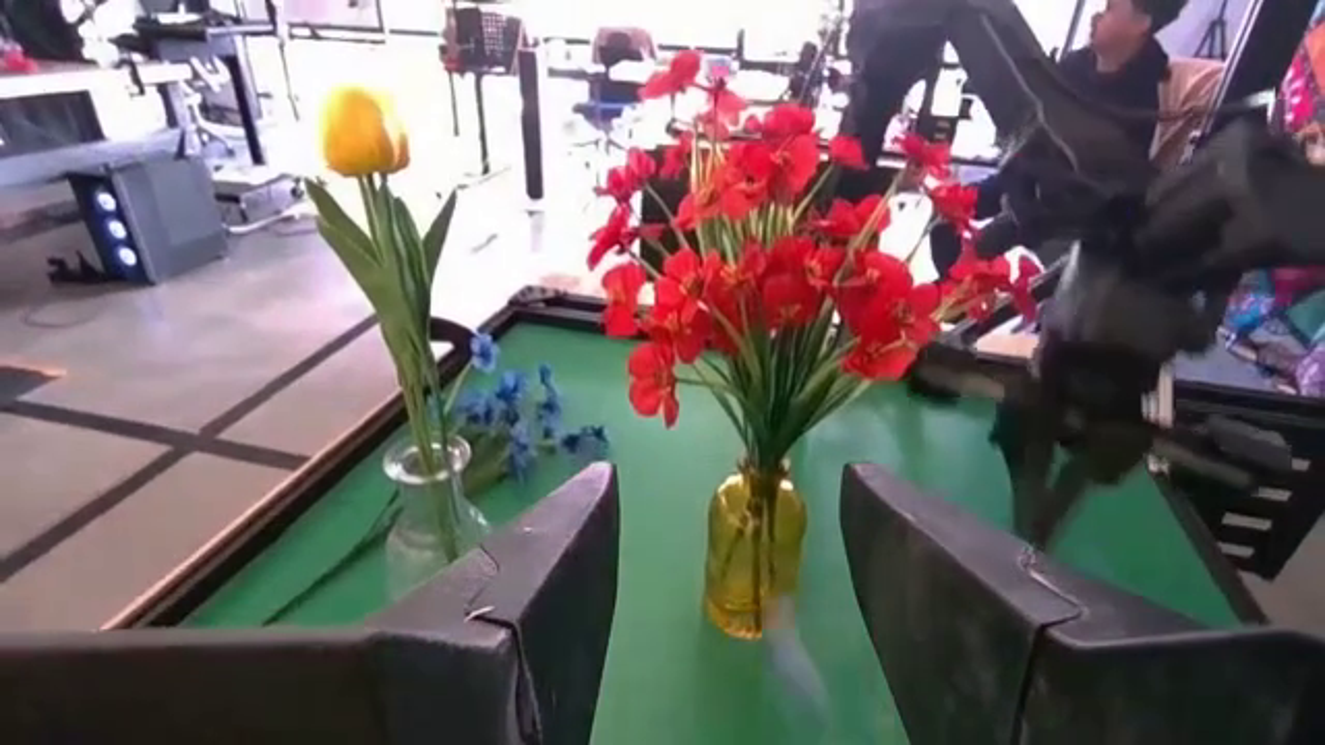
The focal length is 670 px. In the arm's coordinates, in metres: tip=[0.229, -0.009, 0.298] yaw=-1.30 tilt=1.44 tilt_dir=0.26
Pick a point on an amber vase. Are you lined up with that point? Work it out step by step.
Amber vase: pixel (756, 510)
Going straight down, the gripper lands: below the image
Offset right in the image ≈ 0.057 m
Offset up in the image ≈ 0.248 m
Image right, in the arm's axes = (cos(yaw), sin(yaw)) = (cos(-1.30), sin(-1.30)) = (0.267, -0.964)
Image up, in the arm's axes = (-sin(yaw), cos(yaw)) = (0.964, 0.267)
Move = offset right · image right + offset up · image up = 0.057 · (0.267, -0.964) + 0.248 · (0.964, 0.267) = (0.254, 0.011) m
New position = tip + move = (0.229, -0.009) + (0.254, 0.011) = (0.483, 0.002) m
Length of the move = √(0.254² + 0.011²) = 0.254 m
Lined up (within 0.02 m)? 0.254 ≥ 0.02, so no
